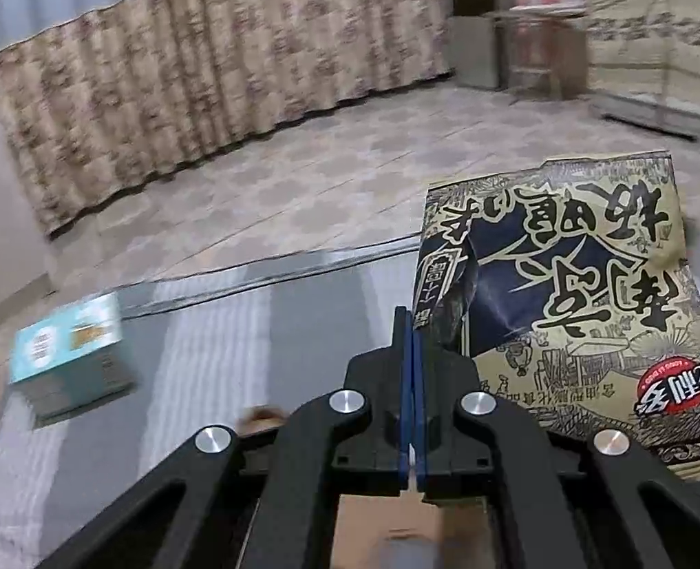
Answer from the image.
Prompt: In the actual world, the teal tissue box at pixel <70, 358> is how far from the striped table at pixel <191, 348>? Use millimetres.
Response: 104 millimeters.

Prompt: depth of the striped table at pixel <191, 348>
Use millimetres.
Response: 334 millimeters.

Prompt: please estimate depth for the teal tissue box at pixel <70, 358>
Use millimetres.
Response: 271 millimeters.

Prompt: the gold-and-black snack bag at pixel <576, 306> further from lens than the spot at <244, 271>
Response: No.

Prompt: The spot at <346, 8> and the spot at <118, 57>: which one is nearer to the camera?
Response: The spot at <118, 57>.

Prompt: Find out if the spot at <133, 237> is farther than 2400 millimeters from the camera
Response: No.

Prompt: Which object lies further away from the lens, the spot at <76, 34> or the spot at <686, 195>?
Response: The spot at <76, 34>.

